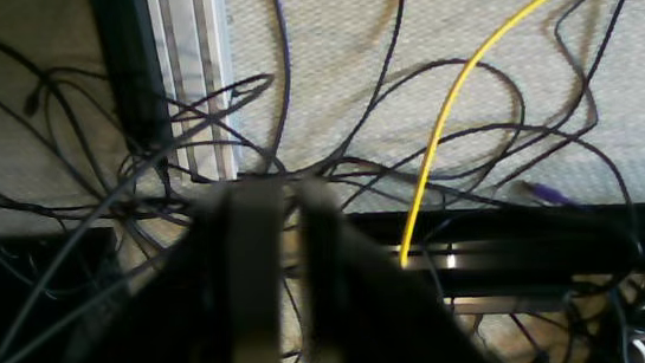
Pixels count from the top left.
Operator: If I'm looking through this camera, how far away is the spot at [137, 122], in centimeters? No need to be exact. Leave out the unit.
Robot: 59
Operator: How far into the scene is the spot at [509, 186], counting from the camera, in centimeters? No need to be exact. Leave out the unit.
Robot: 67
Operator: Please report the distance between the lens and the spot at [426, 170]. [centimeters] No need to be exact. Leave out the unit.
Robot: 65
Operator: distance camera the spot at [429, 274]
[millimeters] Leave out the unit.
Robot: 675
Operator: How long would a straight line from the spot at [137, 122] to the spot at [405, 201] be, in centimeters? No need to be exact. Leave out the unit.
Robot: 27
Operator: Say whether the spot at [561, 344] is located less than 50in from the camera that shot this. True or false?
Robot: True
